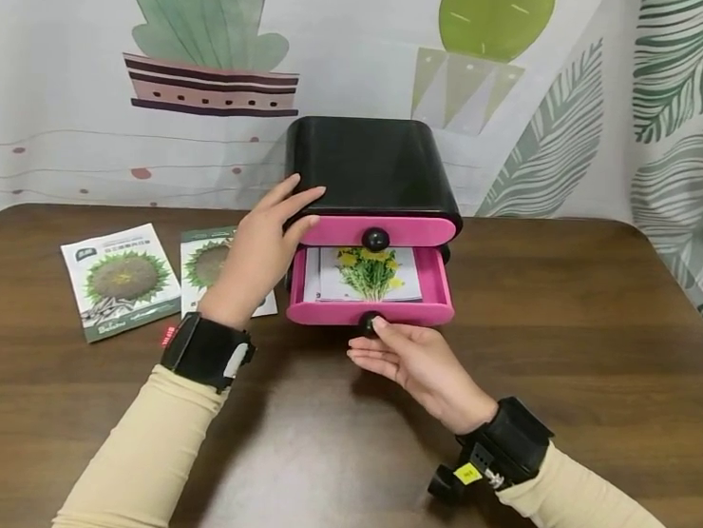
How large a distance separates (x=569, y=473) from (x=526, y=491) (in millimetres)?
41

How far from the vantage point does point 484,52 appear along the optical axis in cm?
49.7

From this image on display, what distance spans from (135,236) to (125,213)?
8.1cm

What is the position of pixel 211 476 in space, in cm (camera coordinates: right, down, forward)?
(-13.4, 22.7, 46.6)

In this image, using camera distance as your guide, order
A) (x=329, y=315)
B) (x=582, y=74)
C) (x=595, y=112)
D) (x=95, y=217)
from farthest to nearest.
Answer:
(x=95, y=217), (x=595, y=112), (x=582, y=74), (x=329, y=315)

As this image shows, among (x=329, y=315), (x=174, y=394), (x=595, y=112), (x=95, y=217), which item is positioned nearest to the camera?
(x=174, y=394)

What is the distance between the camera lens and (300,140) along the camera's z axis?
55.5 cm

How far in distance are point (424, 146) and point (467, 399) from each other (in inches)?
12.57

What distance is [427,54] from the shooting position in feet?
1.644

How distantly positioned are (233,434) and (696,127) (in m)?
0.684

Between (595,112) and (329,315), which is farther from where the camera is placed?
(595,112)

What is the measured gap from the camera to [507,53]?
19.48 inches

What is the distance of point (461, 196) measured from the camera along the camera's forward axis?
700 mm

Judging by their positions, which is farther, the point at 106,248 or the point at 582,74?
the point at 106,248

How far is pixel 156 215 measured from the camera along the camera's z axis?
68.7cm

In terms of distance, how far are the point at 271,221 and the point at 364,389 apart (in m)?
0.243

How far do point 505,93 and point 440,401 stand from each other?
40.5cm

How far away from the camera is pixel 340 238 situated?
0.490m

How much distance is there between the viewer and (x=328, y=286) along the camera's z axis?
1.730 ft

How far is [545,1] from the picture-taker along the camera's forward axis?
17.37 inches

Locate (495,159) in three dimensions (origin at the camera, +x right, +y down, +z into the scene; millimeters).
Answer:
(205, -166, 628)

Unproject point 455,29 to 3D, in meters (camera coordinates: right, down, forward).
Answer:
(0.114, -0.285, 0.474)
